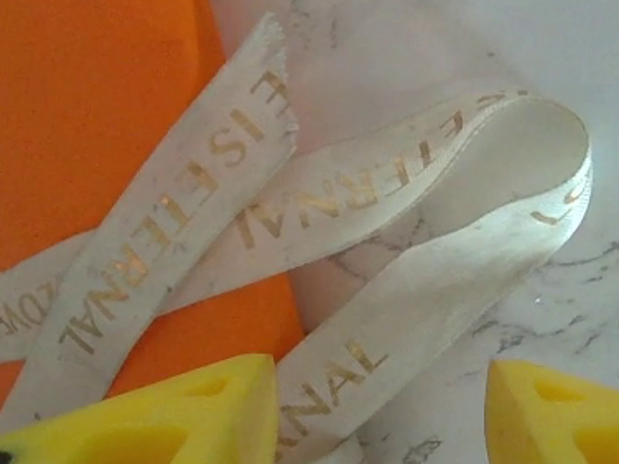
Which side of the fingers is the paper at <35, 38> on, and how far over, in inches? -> left 3.4 in
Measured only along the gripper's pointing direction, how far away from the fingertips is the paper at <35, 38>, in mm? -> 87 mm
